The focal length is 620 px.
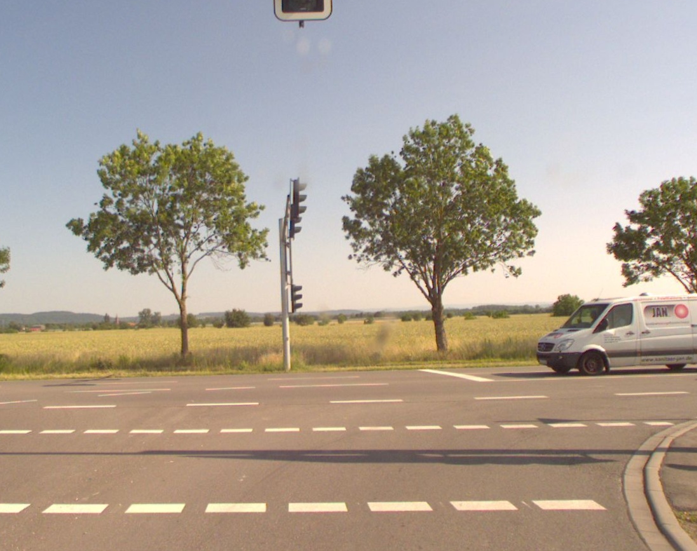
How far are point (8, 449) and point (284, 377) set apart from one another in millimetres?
13017

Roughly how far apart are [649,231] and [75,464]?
121 feet

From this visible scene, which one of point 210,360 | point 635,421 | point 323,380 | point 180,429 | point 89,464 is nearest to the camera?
point 89,464

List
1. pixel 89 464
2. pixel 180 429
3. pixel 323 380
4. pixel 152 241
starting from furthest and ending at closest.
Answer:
pixel 152 241 → pixel 323 380 → pixel 180 429 → pixel 89 464

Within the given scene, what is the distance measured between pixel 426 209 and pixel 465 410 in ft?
78.1

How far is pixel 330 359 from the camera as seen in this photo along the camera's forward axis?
3337cm

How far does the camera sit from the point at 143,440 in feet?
26.4

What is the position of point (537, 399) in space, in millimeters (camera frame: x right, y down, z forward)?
(3651, 2456, 12786)

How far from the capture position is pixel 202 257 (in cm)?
3329

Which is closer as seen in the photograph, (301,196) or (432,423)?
(432,423)

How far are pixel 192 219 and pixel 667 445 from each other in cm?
2586

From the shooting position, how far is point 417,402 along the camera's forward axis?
12416 millimetres

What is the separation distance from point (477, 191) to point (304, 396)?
25195 millimetres

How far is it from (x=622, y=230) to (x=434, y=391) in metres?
26.7

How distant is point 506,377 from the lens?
18679mm

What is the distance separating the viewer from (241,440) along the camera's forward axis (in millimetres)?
8095

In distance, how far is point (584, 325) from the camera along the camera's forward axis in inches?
761

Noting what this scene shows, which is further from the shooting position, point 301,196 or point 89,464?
point 301,196

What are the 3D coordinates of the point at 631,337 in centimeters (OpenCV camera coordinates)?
(791, 182, 1896)

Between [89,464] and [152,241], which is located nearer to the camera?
[89,464]

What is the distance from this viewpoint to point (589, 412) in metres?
10.7

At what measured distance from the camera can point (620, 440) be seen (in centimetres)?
822

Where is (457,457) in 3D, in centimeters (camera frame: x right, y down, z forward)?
(120, 206, 717)
